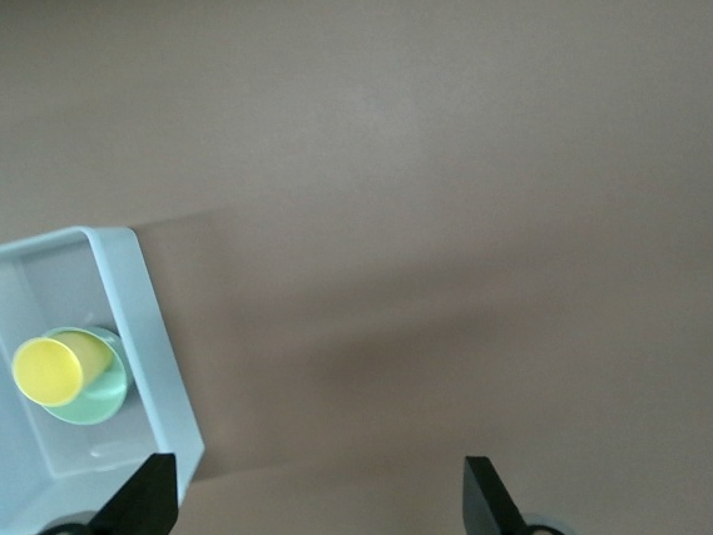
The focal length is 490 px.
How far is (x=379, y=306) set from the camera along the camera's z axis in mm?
581

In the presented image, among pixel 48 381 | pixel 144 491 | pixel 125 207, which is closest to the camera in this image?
pixel 144 491

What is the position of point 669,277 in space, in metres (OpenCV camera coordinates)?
(0.358, 0.012, 0.553)

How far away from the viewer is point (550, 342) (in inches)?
22.78

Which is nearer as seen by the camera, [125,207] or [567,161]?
[567,161]

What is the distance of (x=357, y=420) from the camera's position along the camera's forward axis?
0.61m

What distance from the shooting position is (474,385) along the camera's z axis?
595 mm

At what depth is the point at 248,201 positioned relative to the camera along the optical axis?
56.4 centimetres

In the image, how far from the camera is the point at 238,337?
598 mm

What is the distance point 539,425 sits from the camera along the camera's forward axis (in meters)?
0.60

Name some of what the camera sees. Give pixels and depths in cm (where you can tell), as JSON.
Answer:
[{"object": "clear bin", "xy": [154, 350]}, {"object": "bowl", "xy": [102, 405], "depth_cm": 59.0}, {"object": "cup", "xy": [49, 368], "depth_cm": 51.7}]

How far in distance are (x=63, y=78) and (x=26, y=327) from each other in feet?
1.01

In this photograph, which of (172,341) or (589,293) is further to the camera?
(172,341)

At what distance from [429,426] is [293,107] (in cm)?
41.7

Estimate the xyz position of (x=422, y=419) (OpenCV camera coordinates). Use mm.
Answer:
(84, 191, 607)

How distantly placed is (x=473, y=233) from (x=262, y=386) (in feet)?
1.05

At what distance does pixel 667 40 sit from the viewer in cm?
50.7

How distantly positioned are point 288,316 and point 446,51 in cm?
34.6
